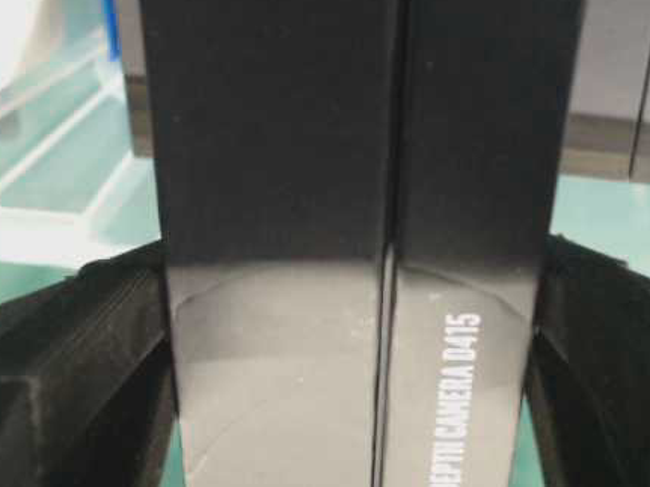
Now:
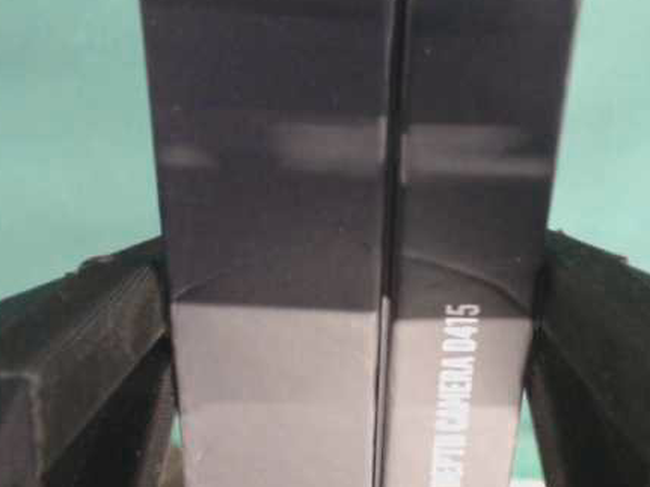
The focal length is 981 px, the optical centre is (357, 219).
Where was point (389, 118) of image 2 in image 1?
moved
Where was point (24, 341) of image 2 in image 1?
on the gripper
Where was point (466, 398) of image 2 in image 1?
moved
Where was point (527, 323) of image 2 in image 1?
moved
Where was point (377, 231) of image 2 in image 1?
moved
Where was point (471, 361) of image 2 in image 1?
moved
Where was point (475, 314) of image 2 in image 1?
moved
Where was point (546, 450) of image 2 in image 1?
on the gripper
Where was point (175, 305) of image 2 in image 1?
moved
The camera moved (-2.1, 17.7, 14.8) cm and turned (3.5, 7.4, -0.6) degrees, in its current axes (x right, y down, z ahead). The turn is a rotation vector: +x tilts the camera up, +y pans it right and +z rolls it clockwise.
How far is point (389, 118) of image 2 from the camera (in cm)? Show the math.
Match in image 1: it moved, so can't triangulate
Depth ≈ 12.4 cm
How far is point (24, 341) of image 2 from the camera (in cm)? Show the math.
Match in image 1: it moves with the camera, so can't triangulate
Depth ≈ 10.2 cm
